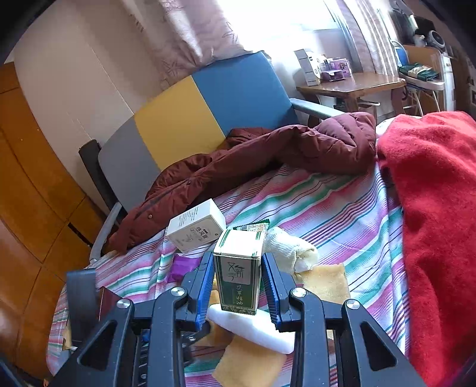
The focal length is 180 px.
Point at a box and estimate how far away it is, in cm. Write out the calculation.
Position in the image: (199, 226)
Edges: (187, 210), (204, 244)
Size in the image = sqrt((204 - 187)^2 + (244 - 210)^2) = 38 px
True size ≈ 6.7 cm
Depth = focal length * true size / size in the image = 180 * 6.7 / 38 = 31.7 cm
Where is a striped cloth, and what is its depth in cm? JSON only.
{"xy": [351, 218], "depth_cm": 22.9}
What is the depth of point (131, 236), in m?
0.401
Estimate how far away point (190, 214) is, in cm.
31.4
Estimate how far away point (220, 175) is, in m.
0.384
